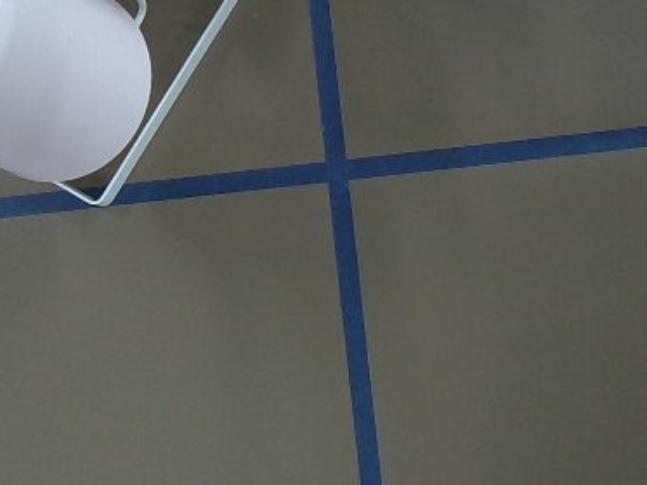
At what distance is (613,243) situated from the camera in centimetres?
37.5

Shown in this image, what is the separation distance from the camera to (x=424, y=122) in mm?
379

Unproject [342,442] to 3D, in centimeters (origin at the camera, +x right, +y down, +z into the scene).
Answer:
(0.9, 9.3, 37.8)

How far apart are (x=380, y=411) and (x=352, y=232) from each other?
0.276 feet

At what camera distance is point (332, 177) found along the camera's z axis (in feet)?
1.249

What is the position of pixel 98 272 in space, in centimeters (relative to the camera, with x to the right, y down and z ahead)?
(-10.6, 1.4, 38.4)

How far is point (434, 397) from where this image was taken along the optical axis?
377mm

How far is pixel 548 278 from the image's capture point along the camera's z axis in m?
0.376

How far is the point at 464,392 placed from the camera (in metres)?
0.376

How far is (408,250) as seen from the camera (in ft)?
1.242

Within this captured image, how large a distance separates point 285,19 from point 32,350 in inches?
7.77

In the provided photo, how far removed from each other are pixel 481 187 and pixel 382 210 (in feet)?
0.156

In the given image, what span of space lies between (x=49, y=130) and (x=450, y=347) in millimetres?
205

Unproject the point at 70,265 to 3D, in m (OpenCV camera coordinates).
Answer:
(-0.120, 0.011, 0.385)

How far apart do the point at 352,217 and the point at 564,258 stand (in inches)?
3.96

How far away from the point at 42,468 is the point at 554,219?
266mm

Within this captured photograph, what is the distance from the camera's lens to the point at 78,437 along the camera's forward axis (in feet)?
1.255

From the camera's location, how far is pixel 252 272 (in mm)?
381
